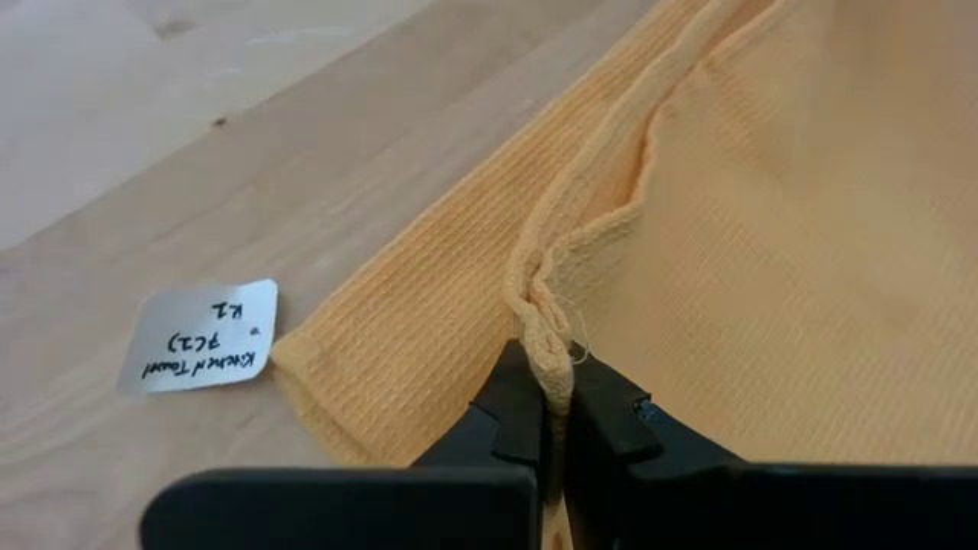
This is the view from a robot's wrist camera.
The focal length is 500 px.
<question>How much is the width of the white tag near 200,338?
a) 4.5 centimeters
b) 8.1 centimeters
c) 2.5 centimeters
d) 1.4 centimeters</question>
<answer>a</answer>
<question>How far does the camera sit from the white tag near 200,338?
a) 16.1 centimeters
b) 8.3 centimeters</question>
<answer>a</answer>
